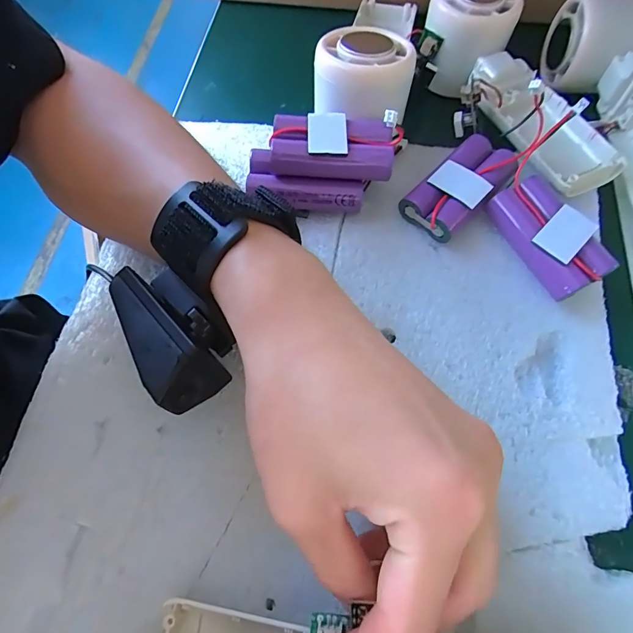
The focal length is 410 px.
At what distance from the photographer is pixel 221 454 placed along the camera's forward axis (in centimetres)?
18.8

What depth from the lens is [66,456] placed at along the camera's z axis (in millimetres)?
188

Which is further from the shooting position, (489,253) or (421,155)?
(421,155)

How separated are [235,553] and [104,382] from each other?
0.102 m

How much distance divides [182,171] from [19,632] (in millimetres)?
197

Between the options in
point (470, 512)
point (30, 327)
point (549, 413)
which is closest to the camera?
point (470, 512)

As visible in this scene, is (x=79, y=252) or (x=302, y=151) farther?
(x=79, y=252)

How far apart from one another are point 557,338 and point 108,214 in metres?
0.235

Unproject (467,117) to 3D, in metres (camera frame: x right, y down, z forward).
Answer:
(0.093, -0.124, 0.253)

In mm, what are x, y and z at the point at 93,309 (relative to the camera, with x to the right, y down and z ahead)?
(-119, -4, 219)

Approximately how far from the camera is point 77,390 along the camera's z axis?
0.202 meters

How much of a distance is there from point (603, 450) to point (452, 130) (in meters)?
0.196

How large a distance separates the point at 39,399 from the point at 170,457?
0.239 feet

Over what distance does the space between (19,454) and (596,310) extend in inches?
11.59

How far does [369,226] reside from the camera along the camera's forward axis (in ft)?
0.787

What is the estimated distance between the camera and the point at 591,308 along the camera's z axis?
0.713ft

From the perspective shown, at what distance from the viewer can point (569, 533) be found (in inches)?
6.80

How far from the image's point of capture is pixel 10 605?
0.537ft

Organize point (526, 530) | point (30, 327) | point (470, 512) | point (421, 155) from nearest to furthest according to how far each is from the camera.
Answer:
point (470, 512) < point (526, 530) < point (421, 155) < point (30, 327)

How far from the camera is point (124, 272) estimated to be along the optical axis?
0.189 metres

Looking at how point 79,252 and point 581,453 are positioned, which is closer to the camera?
point 581,453

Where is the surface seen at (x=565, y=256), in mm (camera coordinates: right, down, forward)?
(124, -30, 203)

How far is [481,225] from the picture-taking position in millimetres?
236
